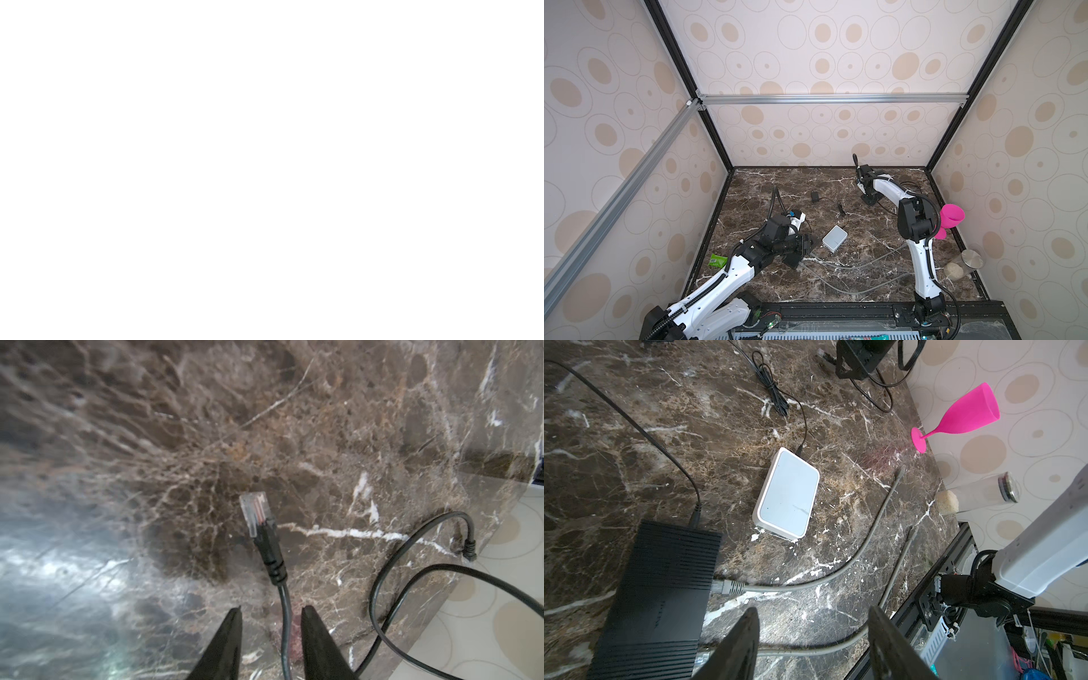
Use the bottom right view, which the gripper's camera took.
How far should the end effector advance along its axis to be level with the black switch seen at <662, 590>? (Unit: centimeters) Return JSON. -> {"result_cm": 5.5}
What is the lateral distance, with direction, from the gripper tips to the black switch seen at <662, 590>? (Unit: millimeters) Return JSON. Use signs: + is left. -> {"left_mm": 125}
